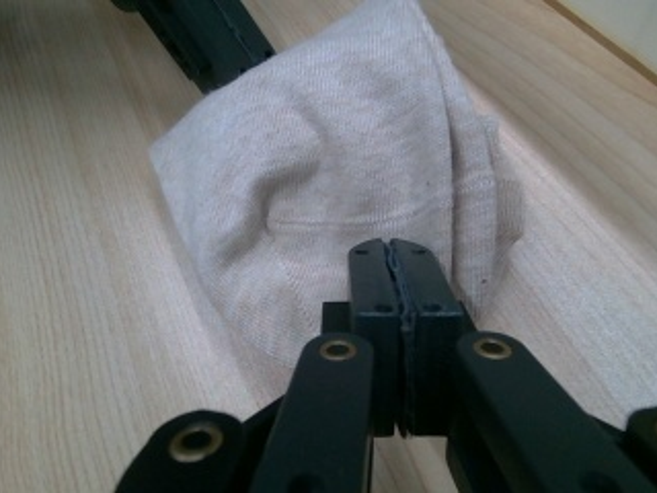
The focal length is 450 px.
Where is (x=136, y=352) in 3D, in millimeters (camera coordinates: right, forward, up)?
(-54, 128, -30)

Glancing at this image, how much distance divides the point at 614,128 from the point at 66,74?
0.207 meters

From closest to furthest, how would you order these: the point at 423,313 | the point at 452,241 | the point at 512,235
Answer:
the point at 423,313 → the point at 452,241 → the point at 512,235

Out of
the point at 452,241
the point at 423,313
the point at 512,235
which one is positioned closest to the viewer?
the point at 423,313

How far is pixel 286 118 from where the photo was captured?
0.094m

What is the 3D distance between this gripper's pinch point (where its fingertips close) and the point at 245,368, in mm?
45

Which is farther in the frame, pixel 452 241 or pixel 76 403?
pixel 76 403

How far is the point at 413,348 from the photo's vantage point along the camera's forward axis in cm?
6.7

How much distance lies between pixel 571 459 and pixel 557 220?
88 millimetres

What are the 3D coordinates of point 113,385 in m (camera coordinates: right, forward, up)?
(-0.059, 0.126, -0.038)

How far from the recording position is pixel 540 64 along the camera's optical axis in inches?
5.62

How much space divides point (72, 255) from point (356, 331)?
11.9 centimetres

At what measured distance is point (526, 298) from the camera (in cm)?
11.2

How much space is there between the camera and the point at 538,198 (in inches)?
4.84

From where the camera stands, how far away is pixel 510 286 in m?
0.114

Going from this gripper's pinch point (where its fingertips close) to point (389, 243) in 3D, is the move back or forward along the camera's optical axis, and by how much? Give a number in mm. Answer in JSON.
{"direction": "back", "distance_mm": 20}

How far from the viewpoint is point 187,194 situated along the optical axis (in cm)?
10.7

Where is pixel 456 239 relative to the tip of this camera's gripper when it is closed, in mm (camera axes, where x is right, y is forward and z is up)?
(13, -19, 8)

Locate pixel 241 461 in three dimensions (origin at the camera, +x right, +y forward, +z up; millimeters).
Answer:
(-10, 52, -25)

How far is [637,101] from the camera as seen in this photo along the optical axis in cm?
13.0

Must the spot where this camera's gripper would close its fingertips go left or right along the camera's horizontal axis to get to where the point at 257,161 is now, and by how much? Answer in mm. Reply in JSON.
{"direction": "left", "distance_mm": 29}

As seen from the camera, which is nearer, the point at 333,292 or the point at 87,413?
the point at 333,292

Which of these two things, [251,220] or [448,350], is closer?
[448,350]

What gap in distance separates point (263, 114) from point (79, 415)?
0.096 metres

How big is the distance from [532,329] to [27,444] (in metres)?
0.137

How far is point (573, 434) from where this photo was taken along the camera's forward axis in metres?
0.048

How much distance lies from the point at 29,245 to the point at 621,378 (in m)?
0.180
